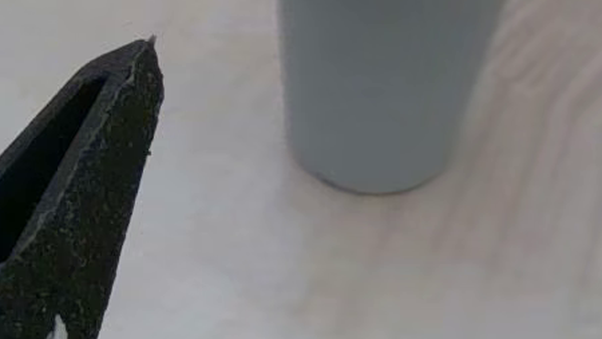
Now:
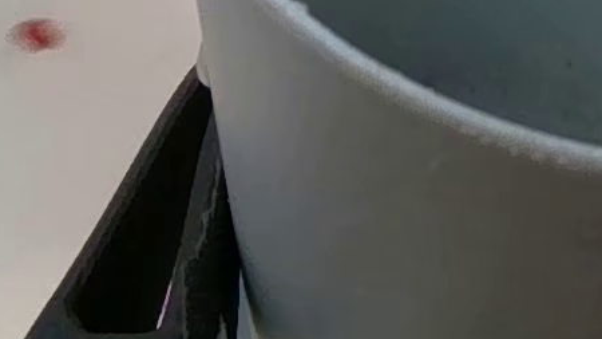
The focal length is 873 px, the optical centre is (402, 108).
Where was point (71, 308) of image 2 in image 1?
on the gripper
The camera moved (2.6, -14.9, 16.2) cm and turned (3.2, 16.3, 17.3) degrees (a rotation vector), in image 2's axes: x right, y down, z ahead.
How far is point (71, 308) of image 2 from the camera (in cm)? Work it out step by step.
In image 1: it moves with the camera, so can't triangulate
Estimated depth ≈ 8.3 cm
